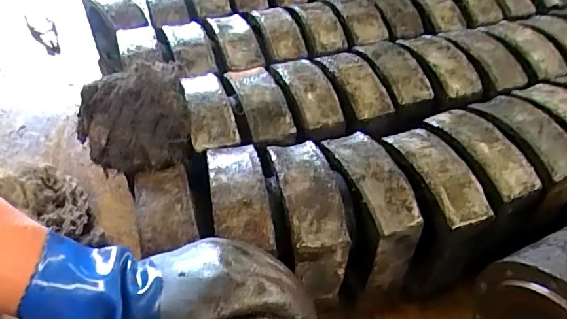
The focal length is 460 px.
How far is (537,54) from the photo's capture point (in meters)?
0.680

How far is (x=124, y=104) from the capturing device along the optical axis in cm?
55.4

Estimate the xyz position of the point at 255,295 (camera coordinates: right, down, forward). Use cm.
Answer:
(-2.1, 10.0, 34.1)

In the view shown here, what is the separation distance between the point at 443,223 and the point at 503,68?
11.57 inches

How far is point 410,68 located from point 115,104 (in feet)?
1.298

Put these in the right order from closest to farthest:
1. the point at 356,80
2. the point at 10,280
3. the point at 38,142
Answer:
the point at 10,280, the point at 356,80, the point at 38,142

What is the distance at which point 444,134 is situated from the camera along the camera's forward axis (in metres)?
0.575

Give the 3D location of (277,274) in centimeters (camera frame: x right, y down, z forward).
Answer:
(-0.4, 9.2, 37.2)

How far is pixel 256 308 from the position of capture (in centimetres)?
34.2

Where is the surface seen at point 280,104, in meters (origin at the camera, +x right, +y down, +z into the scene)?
(-0.004, -0.071, 0.604)

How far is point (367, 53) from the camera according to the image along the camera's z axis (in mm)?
681

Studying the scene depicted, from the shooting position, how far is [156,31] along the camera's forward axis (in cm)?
70.0

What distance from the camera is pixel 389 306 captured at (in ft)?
2.003

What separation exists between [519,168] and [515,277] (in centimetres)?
14.0

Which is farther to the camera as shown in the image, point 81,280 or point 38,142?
point 38,142

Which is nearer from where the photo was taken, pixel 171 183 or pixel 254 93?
pixel 171 183

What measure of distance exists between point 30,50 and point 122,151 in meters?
0.572

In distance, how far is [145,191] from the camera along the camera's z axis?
516mm

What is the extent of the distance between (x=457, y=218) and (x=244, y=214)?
0.748ft

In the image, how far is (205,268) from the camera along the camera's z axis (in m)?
0.344

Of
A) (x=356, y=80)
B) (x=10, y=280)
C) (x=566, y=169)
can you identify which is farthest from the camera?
(x=356, y=80)

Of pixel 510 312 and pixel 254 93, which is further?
pixel 254 93

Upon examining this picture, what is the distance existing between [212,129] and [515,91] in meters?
0.416
